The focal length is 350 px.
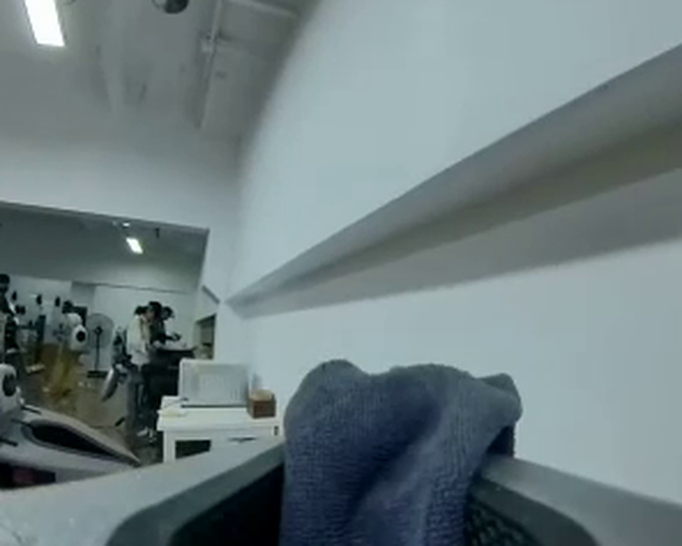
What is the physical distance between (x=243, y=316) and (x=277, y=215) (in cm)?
155.2

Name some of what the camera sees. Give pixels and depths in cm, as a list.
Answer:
- cloth [365, 531]: 8.1 cm

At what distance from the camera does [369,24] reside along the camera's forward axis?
84.3 centimetres

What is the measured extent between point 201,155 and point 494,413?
3.353 meters

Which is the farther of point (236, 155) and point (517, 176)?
point (236, 155)

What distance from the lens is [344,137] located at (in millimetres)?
905

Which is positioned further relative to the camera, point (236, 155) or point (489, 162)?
point (236, 155)

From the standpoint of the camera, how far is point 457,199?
63.6cm

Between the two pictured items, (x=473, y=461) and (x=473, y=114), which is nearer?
(x=473, y=461)

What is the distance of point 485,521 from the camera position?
7.0cm

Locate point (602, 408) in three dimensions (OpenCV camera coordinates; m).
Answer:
(0.364, 0.193, 0.394)

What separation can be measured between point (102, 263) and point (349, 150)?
4.245m

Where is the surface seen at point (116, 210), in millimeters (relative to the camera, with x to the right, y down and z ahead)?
(-1851, -506, 2592)

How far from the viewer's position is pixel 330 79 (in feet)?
3.510

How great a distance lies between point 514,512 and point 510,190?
2.024ft

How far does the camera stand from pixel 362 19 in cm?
88.9

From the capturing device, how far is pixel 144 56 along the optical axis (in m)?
2.188

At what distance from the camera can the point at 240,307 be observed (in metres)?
2.790
